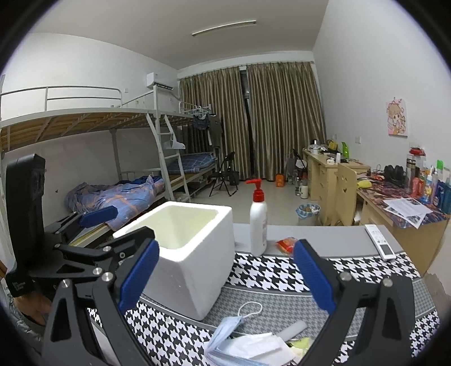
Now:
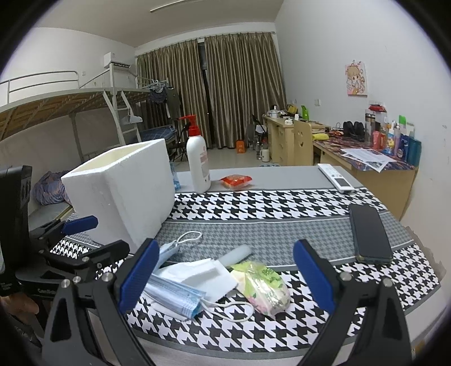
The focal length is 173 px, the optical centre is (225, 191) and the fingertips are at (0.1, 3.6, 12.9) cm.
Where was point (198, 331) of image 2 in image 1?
out of view
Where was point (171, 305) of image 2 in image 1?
out of view
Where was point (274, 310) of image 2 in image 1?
out of view
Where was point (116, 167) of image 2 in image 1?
[191, 255]
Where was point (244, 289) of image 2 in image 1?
[299, 361]
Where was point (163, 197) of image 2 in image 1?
[224, 266]
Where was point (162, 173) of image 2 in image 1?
[226, 245]
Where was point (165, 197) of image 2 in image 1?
[225, 265]
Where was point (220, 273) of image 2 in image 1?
[281, 348]
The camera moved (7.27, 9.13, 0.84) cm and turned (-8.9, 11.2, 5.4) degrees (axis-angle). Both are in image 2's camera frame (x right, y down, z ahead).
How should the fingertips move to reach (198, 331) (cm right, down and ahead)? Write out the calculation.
In image 1: out of view, so can't triangulate
Estimated depth ≈ 14.8 cm
Right of the camera ≈ -3.2 cm
Down from the camera ≈ 16.0 cm
From the fingertips = (right, down, depth) - fingertips = (-3.2, 16.0, 14.8) - (0.1, 3.6, 12.9) = (-3.3, 12.4, 1.9) cm
Between the fingers? no
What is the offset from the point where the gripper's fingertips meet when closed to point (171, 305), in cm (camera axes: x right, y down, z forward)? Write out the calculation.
In image 1: out of view, so can't triangulate
Estimated depth ≈ 16.2 cm
Right of the camera ≈ -6.3 cm
Down from the camera ≈ 13.2 cm
From the fingertips = (right, down, depth) - fingertips = (-6.3, 13.2, 16.2) - (0.1, 3.6, 12.9) = (-6.4, 9.6, 3.3) cm
Between the fingers? no
